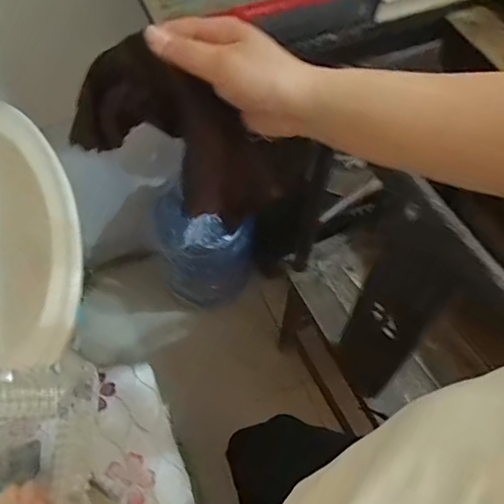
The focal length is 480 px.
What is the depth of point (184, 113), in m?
0.375
